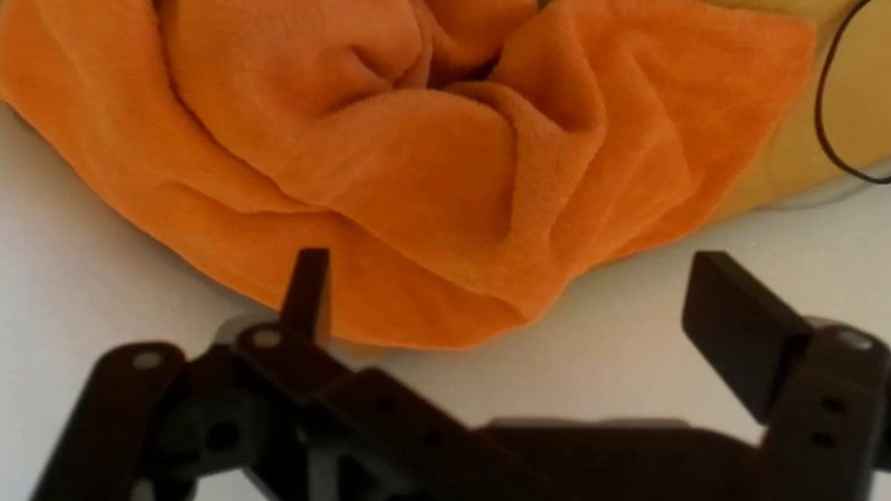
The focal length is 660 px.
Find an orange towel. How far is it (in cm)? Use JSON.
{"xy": [279, 51], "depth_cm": 25.6}
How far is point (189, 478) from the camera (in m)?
0.113
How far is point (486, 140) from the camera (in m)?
0.278
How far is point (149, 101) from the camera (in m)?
0.266
